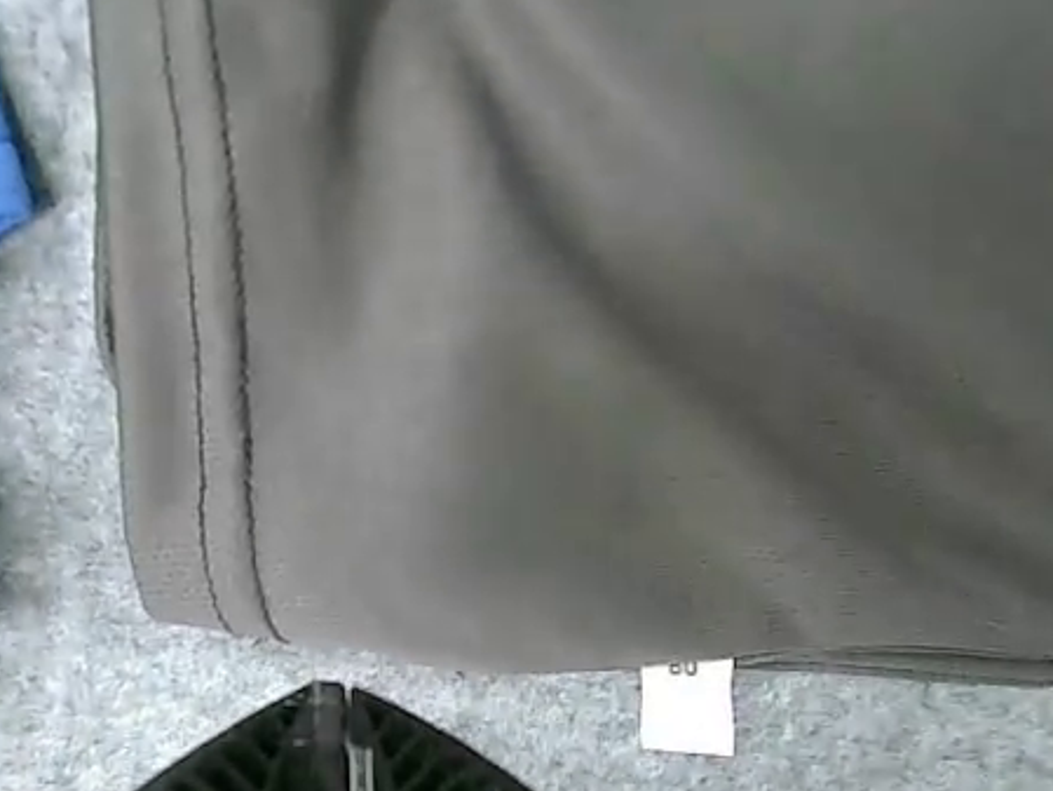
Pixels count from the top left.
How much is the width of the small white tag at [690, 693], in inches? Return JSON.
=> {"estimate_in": 0.6}
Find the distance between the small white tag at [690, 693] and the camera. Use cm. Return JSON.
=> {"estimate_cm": 18.3}
